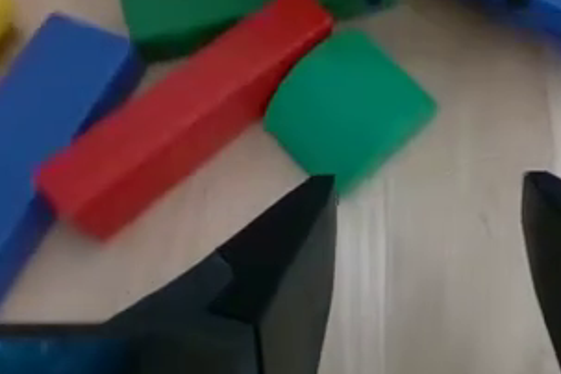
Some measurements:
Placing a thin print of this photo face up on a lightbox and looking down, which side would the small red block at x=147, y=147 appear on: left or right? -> left
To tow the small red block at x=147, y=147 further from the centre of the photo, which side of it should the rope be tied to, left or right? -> left
